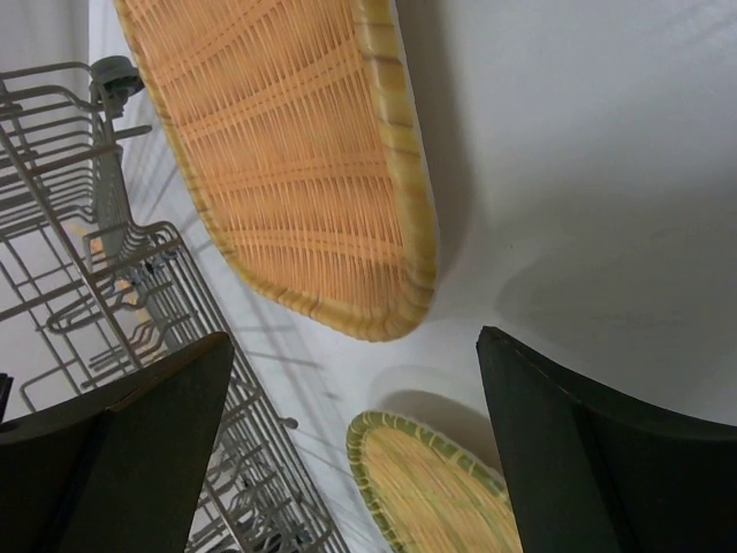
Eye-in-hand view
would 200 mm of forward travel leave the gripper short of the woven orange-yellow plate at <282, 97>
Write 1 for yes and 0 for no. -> 0
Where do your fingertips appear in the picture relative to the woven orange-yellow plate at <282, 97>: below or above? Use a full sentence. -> In the picture, the fingertips are below the woven orange-yellow plate at <282, 97>.
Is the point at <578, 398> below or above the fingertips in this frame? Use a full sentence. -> The point at <578, 398> appears below the fingertips in the frame.
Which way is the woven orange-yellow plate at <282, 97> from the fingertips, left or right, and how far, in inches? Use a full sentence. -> The horizontal offset in the image from the tool tip to the woven orange-yellow plate at <282, 97> is 1.2 in to the left.
